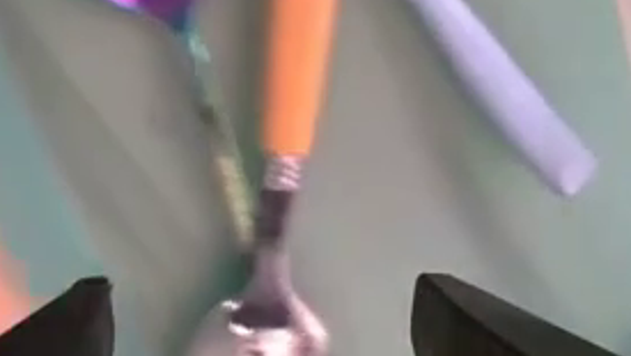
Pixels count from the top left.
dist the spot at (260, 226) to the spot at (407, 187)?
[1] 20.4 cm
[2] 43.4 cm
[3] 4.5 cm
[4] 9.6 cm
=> 3
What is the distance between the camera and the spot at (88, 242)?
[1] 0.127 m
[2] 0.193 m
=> 2
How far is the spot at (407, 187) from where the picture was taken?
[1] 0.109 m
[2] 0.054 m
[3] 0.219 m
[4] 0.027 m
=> 3
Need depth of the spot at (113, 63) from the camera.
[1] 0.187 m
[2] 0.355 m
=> 1
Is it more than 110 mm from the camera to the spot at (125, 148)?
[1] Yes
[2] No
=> 1
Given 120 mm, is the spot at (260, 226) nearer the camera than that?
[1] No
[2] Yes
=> 1
